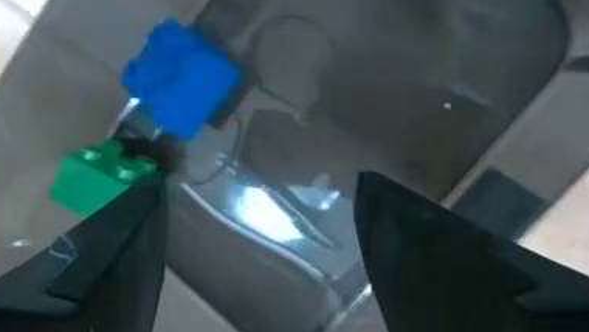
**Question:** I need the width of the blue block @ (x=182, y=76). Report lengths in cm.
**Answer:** 3.6

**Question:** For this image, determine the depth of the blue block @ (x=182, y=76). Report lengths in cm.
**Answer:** 18.8

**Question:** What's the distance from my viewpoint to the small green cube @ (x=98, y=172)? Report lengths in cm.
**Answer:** 18.6

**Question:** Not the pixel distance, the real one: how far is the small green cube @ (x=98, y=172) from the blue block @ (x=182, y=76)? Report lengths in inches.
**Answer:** 1.9

